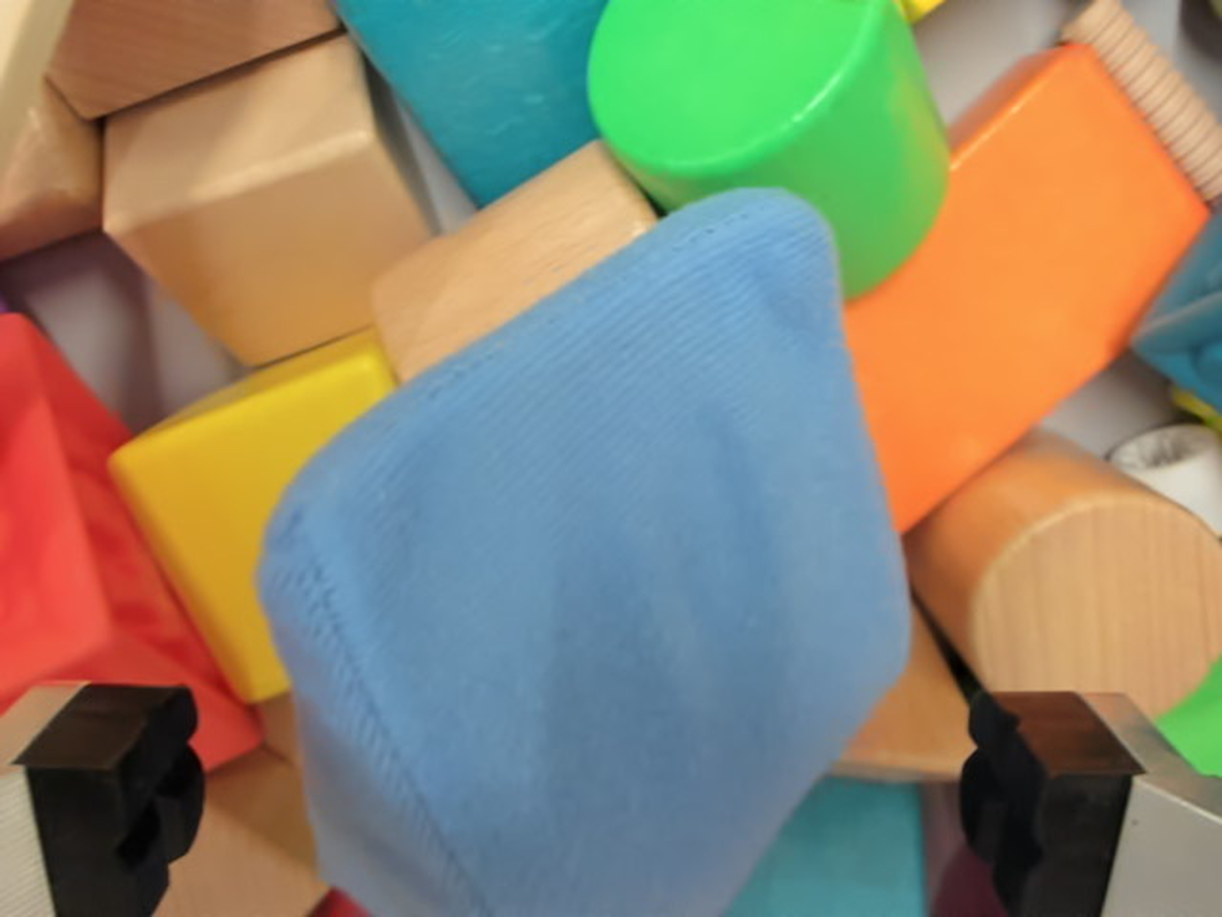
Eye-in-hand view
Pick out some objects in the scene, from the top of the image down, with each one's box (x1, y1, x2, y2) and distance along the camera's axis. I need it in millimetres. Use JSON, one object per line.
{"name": "green cylinder block", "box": [590, 0, 949, 296], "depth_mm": 121}
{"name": "natural wooden block", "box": [50, 0, 338, 118], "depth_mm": 151}
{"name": "teal block", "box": [336, 0, 605, 206], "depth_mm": 148}
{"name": "natural wooden block", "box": [0, 0, 73, 170], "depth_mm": 107}
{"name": "ridged wooden dowel", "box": [1062, 0, 1222, 201], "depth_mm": 156}
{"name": "natural wooden block", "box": [105, 38, 430, 365], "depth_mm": 153}
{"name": "orange rectangular block", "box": [846, 46, 1207, 531], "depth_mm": 159}
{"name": "natural wooden block", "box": [0, 82, 101, 260], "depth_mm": 152}
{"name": "natural wooden block", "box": [374, 141, 657, 380], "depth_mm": 144}
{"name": "blue fabric beanbag", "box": [262, 191, 909, 917], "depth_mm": 93}
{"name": "red block", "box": [0, 315, 262, 766], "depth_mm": 116}
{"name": "yellow block", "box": [109, 332, 393, 701], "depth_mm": 144}
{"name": "white cylindrical object", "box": [1109, 424, 1222, 535], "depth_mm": 176}
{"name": "natural wooden block", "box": [905, 434, 1222, 714], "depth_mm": 151}
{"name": "natural wooden block", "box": [834, 609, 972, 779], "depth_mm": 152}
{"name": "natural wooden block", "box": [256, 693, 302, 766], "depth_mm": 171}
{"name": "natural wooden block", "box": [157, 751, 327, 917], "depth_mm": 161}
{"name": "teal block", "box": [727, 778, 926, 917], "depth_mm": 179}

